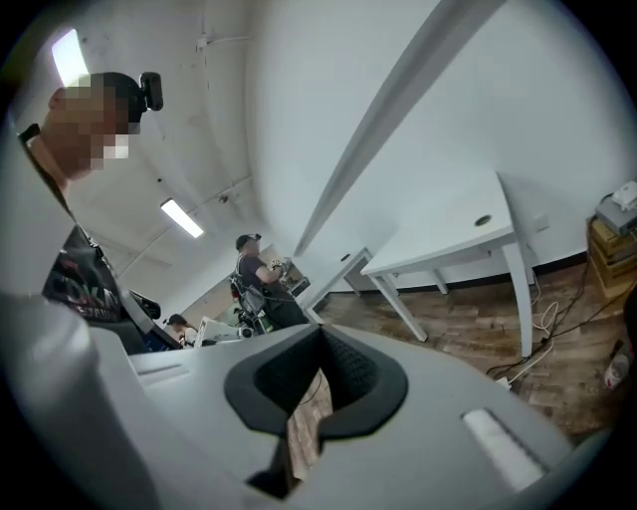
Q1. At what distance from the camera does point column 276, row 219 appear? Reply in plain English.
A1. It's roughly 300 centimeters from the lens.

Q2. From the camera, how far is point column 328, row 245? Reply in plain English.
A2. I'd say 233 centimeters.

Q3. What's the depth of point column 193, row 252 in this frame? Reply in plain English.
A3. Close to 319 centimeters.

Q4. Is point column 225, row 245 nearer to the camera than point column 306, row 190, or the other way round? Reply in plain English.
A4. Point column 306, row 190 sits closer.

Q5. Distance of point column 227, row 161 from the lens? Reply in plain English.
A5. Maybe 198 centimeters.

